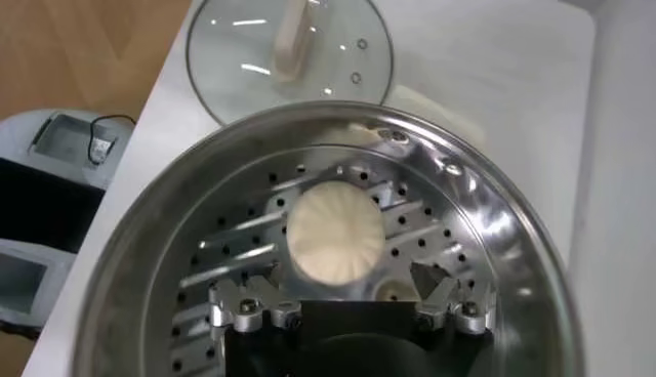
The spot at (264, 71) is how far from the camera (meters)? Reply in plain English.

I'd estimate 0.462 metres.

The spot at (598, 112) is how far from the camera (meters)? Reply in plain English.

I'd estimate 0.488 metres.

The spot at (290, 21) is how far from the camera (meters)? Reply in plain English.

I'd estimate 0.401 metres.

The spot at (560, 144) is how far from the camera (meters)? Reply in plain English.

I'd estimate 0.489 metres.

